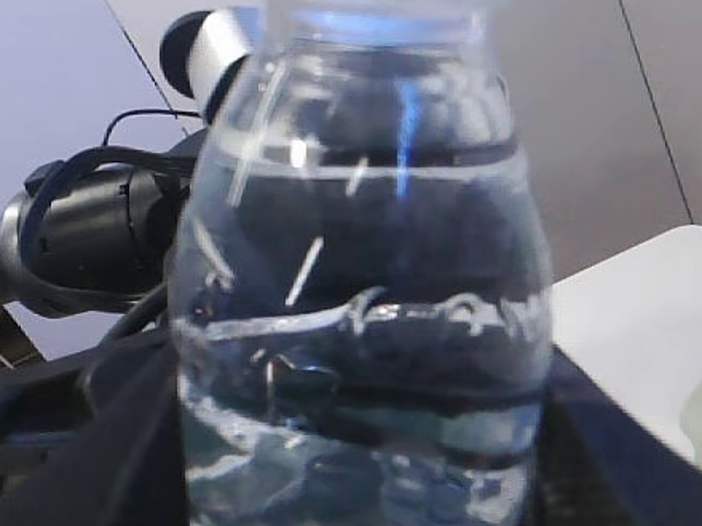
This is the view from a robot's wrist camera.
extra depth of the point at (130, 69) over the point at (490, 439) (centimeters): 125
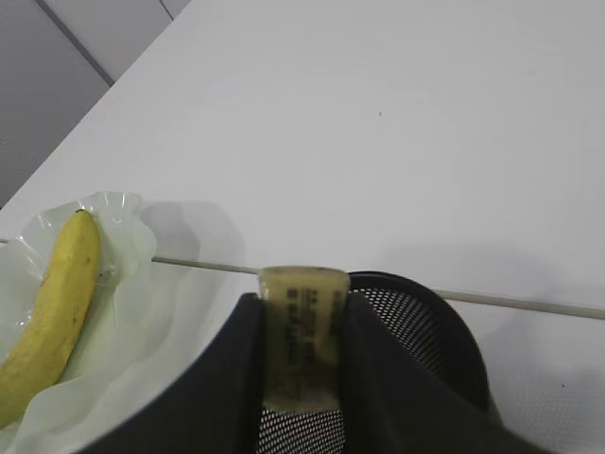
extra depth of the point at (103, 179) over the pale yellow eraser at (301, 332) (centimeters): 45
